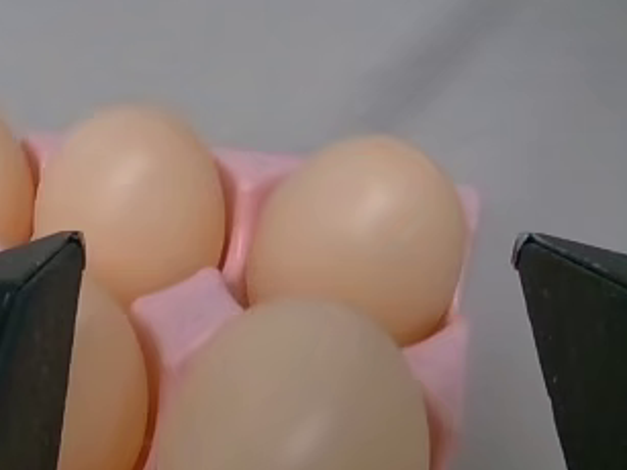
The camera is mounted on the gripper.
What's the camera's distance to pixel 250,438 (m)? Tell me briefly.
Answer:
About 0.101 meters from the camera.
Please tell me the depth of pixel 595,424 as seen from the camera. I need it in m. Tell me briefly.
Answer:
Maybe 0.088 meters.
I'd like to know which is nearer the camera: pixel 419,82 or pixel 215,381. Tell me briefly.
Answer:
I'd say pixel 215,381.
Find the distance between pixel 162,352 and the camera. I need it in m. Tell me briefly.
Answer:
About 0.128 meters.
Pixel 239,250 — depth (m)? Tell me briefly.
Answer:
The depth is 0.150 meters.
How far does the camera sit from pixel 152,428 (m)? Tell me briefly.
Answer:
Somewhere near 0.123 meters.
